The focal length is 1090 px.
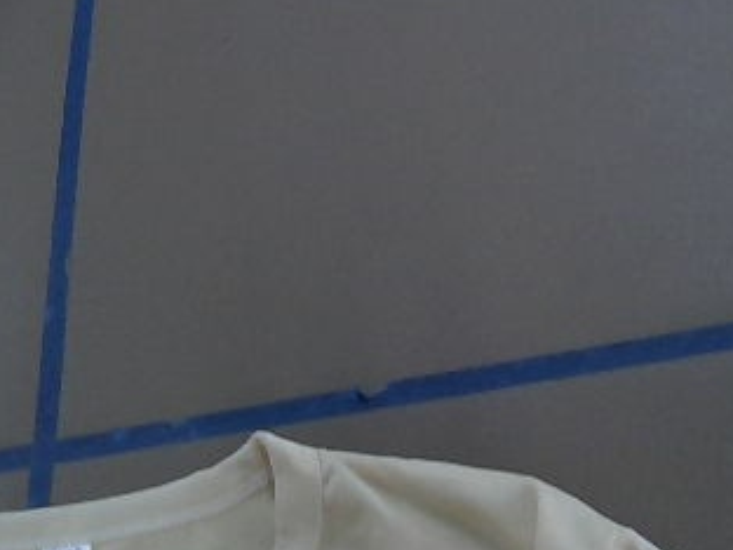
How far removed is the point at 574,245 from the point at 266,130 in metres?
0.146

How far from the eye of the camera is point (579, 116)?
42.3 cm

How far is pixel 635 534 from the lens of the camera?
33.0 cm

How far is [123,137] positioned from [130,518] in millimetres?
180

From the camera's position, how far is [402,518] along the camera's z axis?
14.03 inches

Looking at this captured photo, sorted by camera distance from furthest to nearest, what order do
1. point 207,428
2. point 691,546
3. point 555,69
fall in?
point 555,69, point 207,428, point 691,546

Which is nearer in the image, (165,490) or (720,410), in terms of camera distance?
(720,410)

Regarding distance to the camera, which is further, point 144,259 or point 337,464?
point 144,259

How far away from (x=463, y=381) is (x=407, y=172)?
0.096m

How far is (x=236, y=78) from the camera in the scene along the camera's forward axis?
0.488m

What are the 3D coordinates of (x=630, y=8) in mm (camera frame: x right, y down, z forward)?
(106, -106, 442)

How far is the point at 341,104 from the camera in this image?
462 mm

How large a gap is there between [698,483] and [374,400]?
116mm

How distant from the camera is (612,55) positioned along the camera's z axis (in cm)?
43.3

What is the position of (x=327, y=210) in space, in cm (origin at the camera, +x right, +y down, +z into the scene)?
(-1.5, -2.5, 43.6)

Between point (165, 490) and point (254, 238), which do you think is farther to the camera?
point (254, 238)

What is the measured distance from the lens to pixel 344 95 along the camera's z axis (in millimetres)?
464

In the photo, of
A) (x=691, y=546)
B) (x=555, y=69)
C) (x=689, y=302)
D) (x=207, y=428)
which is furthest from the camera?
(x=555, y=69)

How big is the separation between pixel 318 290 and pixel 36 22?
0.228 m

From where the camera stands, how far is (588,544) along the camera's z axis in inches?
13.03

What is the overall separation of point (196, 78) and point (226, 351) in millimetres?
141

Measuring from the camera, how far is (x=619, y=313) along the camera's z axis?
37.5 centimetres

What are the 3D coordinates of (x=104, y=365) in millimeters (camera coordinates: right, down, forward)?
(-102, 36, 430)
